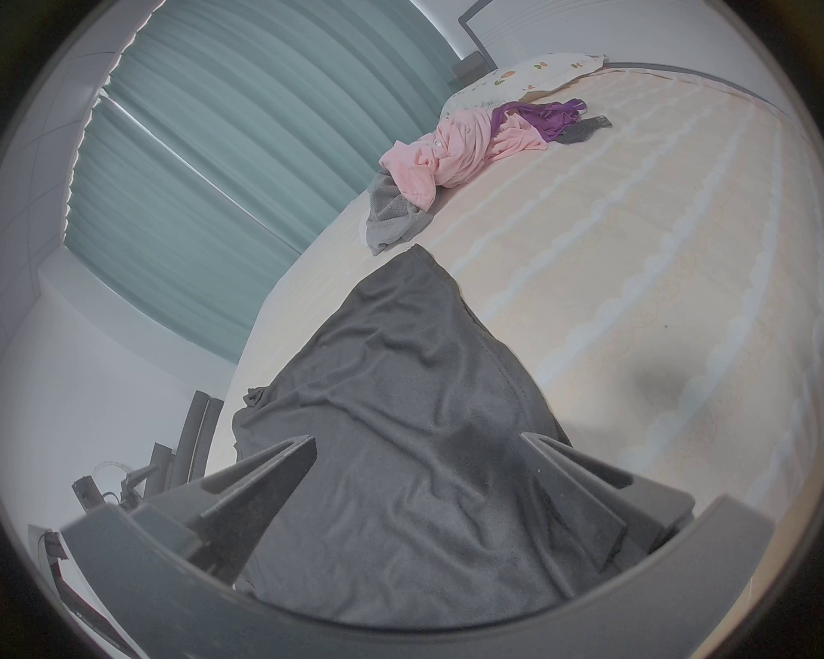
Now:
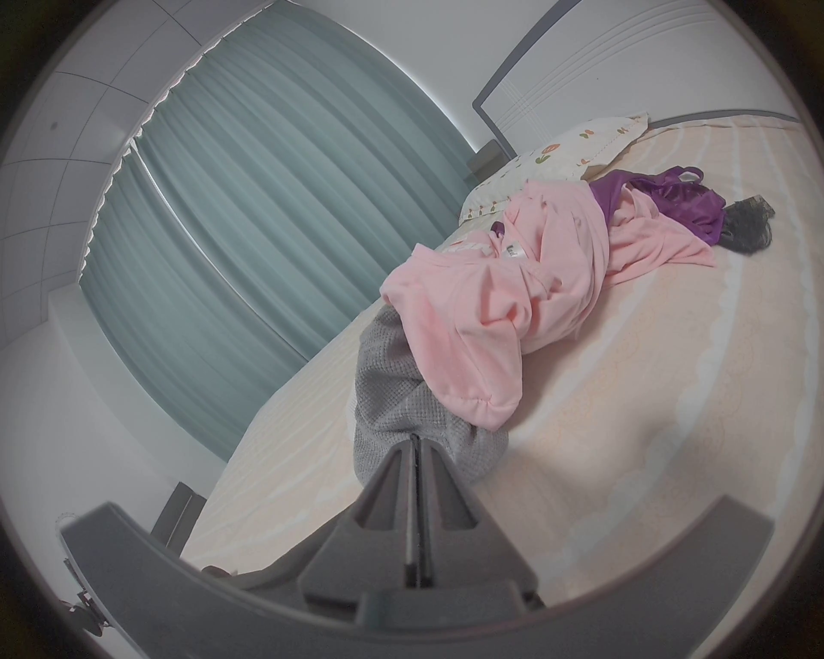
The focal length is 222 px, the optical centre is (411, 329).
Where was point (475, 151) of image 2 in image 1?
[460, 58]
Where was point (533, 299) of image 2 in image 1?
[436, 158]
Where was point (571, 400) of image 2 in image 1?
[457, 199]
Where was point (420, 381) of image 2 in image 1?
[396, 195]
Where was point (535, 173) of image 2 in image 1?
[492, 92]
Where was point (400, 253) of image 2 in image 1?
[384, 151]
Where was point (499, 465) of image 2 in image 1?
[428, 223]
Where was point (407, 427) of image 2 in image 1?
[392, 214]
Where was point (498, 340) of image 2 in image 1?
[422, 170]
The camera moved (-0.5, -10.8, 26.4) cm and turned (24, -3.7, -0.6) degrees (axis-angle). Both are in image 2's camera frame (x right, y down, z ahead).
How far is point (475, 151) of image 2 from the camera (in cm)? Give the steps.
Same point in image 1: (460, 58)
Lens distortion: too large to triangulate
Depth ~ 110.5 cm
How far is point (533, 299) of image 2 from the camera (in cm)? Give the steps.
Same point in image 1: (436, 158)
Lens distortion: too large to triangulate
Depth ~ 11.3 cm
